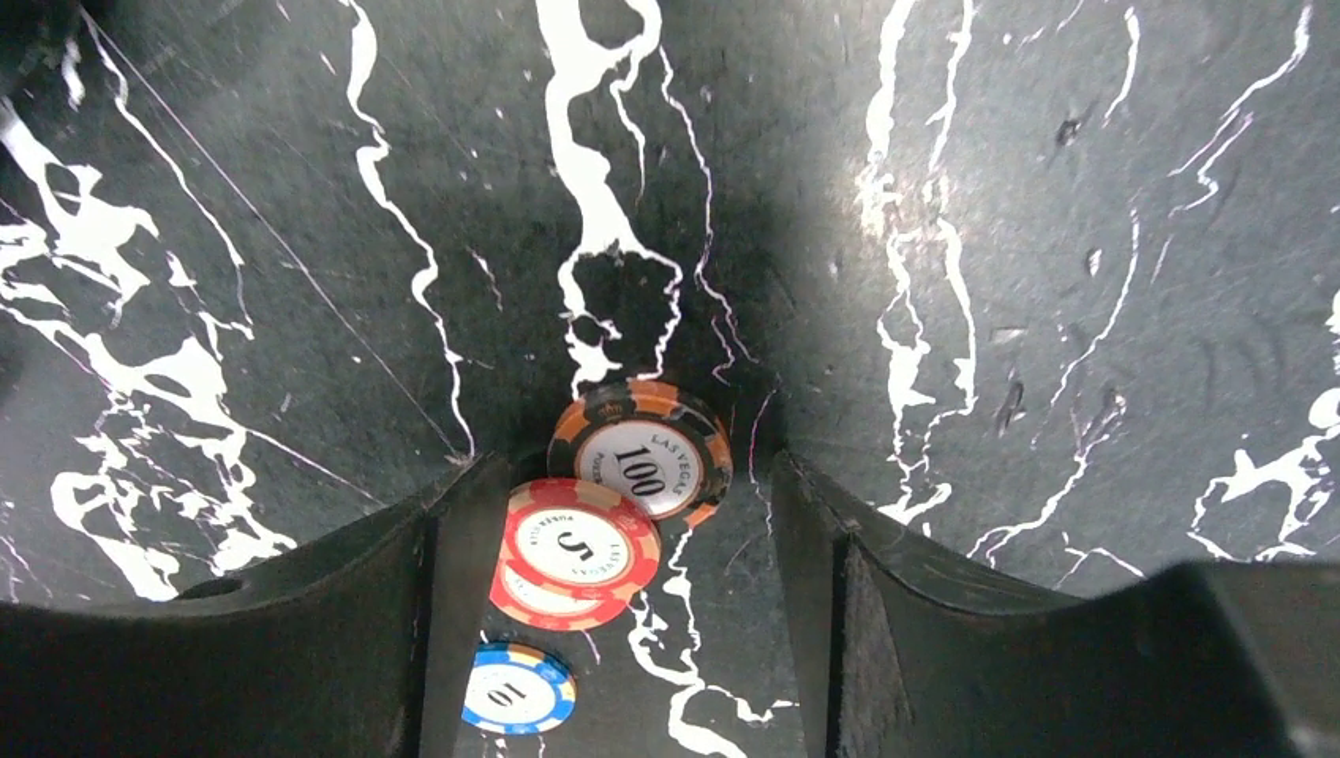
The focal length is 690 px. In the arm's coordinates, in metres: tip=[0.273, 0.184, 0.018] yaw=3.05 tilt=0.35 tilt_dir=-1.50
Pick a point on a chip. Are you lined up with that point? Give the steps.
Chip: at (639, 442)
Spot straight below the gripper: (635, 466)
Gap right in the picture ≈ 0.001 m
Gap up in the picture ≈ 0.008 m
Picture right, in the arm's axes = (cos(yaw), sin(yaw)) = (cos(3.05), sin(3.05)) = (-0.996, 0.091)
Picture up, in the arm's axes = (-sin(yaw), cos(yaw)) = (-0.091, -0.996)
Move = gap right × picture right + gap up × picture up = 0.001 × (-0.996, 0.091) + 0.008 × (-0.091, -0.996) = (-0.002, -0.008) m
New position = tip + move = (0.273, 0.184) + (-0.002, -0.008) = (0.271, 0.176) m
Distance to move = √((-0.002)² + (-0.008)²) = 0.008 m
Lined up (within 0.02 m)? 0.008 < 0.02, so yes
